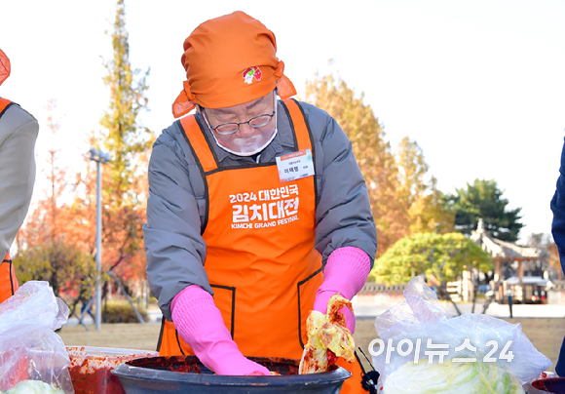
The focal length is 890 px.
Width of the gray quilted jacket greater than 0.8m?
no
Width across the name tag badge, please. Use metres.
roughly 0.08m
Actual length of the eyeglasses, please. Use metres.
roughly 0.15m
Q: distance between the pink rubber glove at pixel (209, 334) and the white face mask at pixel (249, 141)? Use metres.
roughly 0.50m
